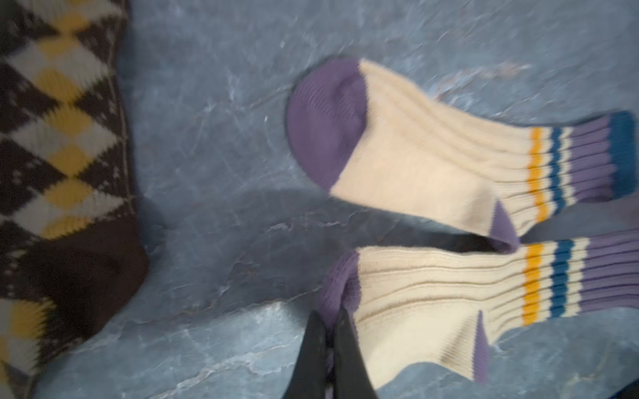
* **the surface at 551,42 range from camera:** 181 mm
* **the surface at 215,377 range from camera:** 124 mm
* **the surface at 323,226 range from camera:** 136 mm
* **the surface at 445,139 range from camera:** 149 mm
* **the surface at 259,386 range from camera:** 131 mm
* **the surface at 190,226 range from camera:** 116 mm
